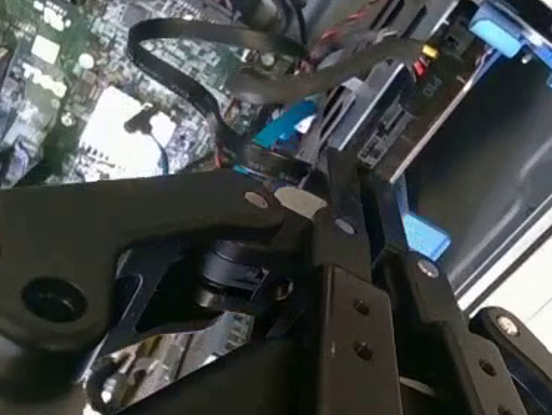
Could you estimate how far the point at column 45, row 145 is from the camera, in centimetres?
~37.6 centimetres
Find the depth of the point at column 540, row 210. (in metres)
~0.199 metres
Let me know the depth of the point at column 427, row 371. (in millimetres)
~99 millimetres
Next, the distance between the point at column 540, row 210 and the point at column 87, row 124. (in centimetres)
~26.6 centimetres
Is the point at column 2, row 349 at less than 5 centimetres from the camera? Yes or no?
No
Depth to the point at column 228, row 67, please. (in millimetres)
~334 millimetres
